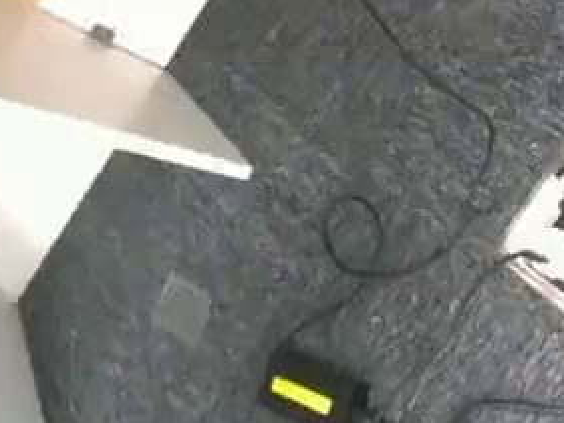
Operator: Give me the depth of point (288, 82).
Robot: 97.3 centimeters
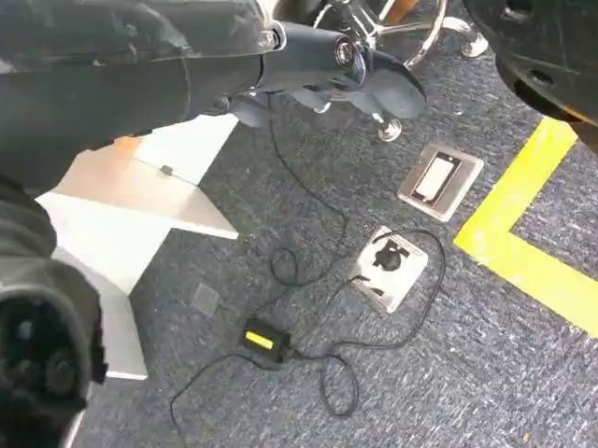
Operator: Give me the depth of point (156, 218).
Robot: 75.9 centimeters
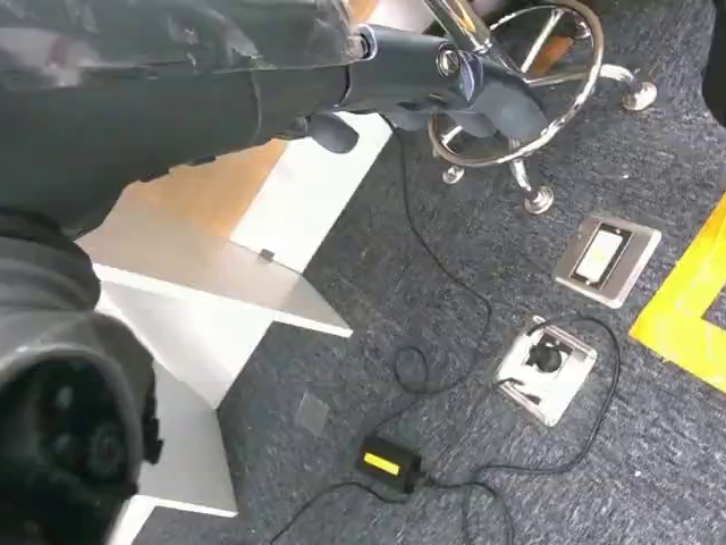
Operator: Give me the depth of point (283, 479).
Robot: 94.6 centimeters
